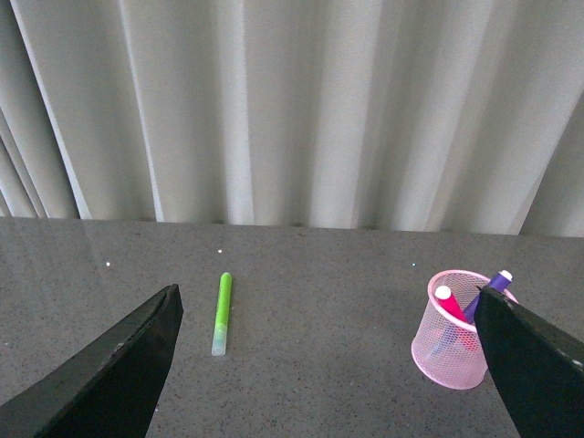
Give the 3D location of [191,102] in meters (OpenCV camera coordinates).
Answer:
(-0.155, -0.188, 0.561)

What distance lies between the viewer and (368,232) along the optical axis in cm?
65.9

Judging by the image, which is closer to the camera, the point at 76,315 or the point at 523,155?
the point at 76,315

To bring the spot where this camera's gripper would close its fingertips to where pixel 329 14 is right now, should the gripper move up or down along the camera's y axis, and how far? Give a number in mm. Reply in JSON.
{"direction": "up", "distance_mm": 304}

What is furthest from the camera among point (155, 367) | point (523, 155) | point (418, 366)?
point (523, 155)

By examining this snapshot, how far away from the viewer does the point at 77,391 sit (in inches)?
2.41

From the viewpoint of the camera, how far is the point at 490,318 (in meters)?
0.093

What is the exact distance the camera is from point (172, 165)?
599 mm

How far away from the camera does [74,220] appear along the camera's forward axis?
0.646 meters

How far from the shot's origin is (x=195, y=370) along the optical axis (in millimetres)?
399

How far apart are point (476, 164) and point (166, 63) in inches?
21.06

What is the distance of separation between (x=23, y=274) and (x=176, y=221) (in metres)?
0.240

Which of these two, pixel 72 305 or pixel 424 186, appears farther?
pixel 424 186

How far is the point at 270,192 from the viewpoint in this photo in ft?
2.061

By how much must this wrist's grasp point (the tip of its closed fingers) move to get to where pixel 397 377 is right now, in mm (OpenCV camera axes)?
(109, 148, 301)

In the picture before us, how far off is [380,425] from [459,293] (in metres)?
0.169

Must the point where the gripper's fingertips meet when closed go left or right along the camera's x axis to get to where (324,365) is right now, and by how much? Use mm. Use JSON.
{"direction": "right", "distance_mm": 28}

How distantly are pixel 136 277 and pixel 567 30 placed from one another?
0.691m

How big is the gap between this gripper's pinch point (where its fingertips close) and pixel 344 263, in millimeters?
482

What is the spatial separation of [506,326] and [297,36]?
1.677 feet

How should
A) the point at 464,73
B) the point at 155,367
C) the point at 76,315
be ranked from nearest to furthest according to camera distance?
1. the point at 155,367
2. the point at 76,315
3. the point at 464,73

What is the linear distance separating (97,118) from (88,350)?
1.964 feet

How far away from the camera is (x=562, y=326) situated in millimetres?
482

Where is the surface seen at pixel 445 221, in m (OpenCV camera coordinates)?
(0.293, -0.006, 0.690)

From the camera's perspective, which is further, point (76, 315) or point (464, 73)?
point (464, 73)

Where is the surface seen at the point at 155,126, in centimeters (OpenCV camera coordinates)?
(-20.7, -14.9, 55.1)

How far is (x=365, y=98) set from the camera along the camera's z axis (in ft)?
1.734
